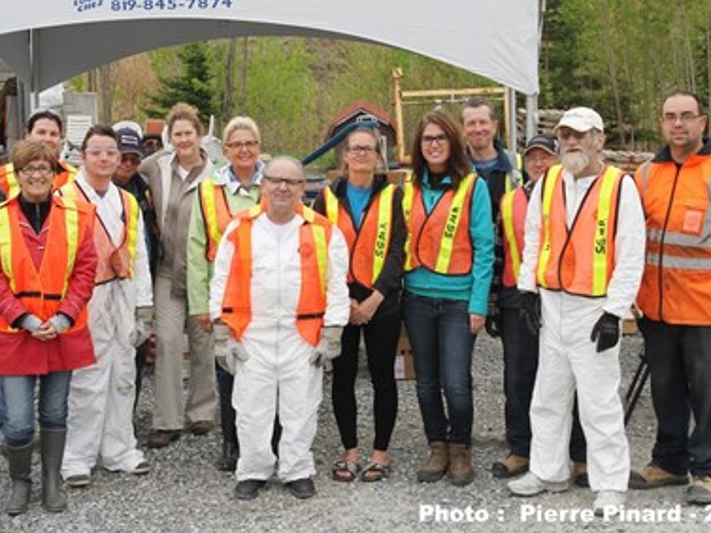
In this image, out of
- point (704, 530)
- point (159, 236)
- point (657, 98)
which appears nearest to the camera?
point (704, 530)

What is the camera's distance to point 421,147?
5100 millimetres

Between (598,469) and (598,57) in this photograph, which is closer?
(598,469)

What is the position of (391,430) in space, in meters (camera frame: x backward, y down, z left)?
(-5.33, 0.75, -0.16)

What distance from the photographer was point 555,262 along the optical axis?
478cm

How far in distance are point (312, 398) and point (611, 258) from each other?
4.60 feet

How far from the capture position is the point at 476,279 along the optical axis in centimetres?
504

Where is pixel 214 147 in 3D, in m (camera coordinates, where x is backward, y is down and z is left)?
(-7.71, -0.80, 0.95)

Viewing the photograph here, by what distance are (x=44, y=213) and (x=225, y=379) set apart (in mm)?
1149

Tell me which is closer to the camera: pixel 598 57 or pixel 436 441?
pixel 436 441

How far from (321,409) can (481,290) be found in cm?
183

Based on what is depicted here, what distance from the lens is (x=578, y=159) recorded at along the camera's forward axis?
4.74m

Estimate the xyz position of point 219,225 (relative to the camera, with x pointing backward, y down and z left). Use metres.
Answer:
(-5.36, -0.19, 0.63)

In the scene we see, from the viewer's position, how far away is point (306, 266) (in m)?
4.92

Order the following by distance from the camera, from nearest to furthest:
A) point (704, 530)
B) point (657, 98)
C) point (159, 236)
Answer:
point (704, 530)
point (159, 236)
point (657, 98)

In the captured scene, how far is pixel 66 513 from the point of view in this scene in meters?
4.87

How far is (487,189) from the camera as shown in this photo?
5.17 metres

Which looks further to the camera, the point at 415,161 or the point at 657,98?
the point at 657,98

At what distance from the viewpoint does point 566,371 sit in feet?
16.0

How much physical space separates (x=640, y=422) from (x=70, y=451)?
302cm

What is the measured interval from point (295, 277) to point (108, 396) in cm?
112

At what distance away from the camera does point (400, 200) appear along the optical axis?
5114mm

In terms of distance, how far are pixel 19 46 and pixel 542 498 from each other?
6659 millimetres
